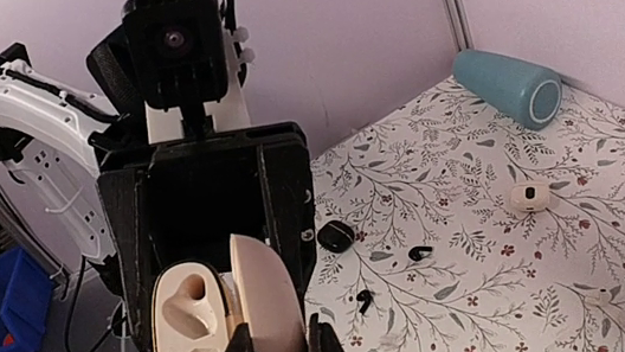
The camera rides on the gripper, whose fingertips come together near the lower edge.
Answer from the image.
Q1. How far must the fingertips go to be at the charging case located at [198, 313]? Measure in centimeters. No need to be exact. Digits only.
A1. 3

